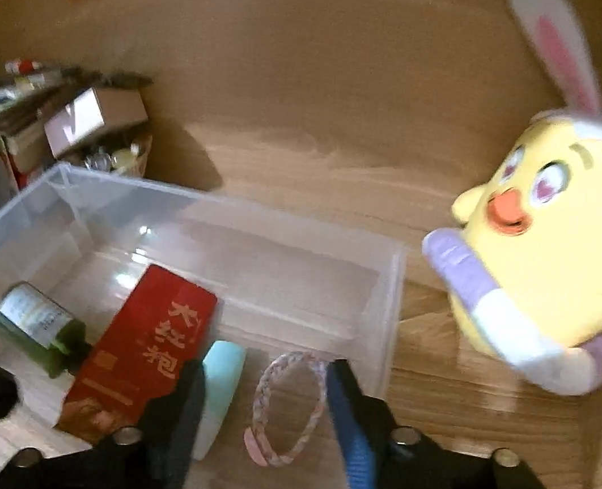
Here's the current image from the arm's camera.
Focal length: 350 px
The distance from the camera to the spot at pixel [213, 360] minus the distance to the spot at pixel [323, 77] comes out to -0.079 m.
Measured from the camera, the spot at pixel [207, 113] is 0.302 m away.
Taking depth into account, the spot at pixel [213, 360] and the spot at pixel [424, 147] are 0.236 m apart.
